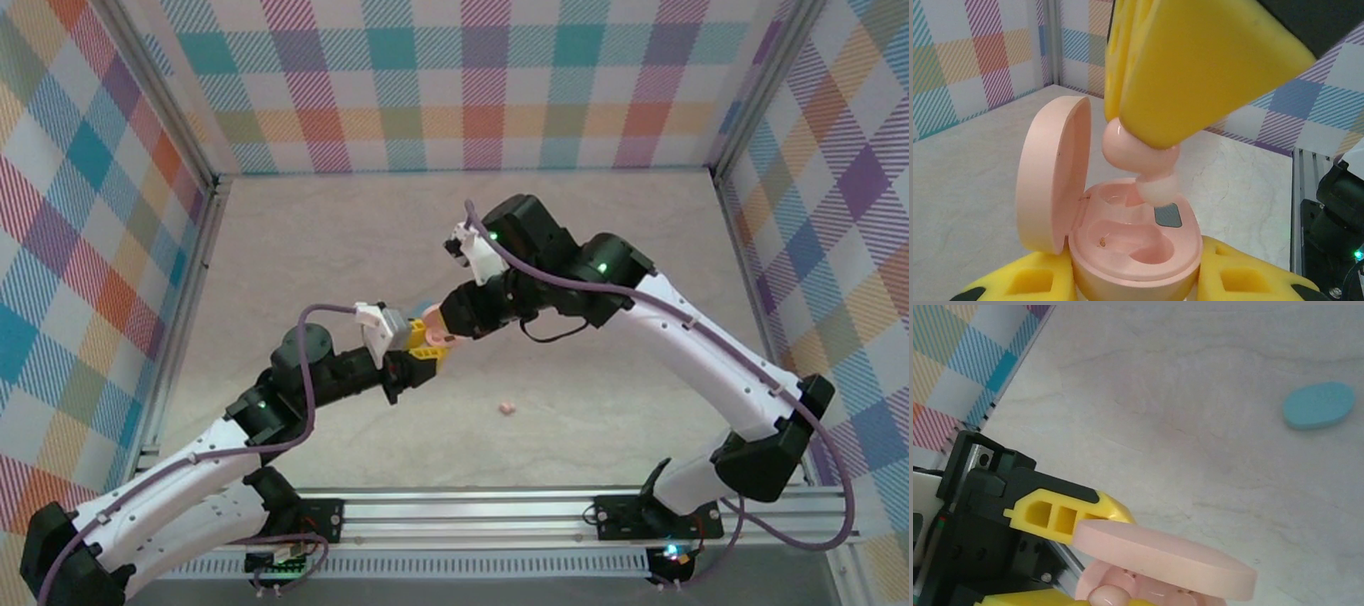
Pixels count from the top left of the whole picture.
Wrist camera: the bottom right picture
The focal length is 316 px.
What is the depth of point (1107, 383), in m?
0.47
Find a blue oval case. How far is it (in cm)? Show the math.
Position in the image: (1318, 404)
Edge pixels: (1314, 384), (1323, 427)
Size in pixels = sqrt((1323 - 1314)^2 + (427 - 384)^2) = 44 px
Physical size ≈ 4.4 cm
Depth = focal length * physical size / size in pixels = 316 * 4.4 / 44 = 31.6 cm
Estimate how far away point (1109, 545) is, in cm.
9.0
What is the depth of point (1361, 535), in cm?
29.7
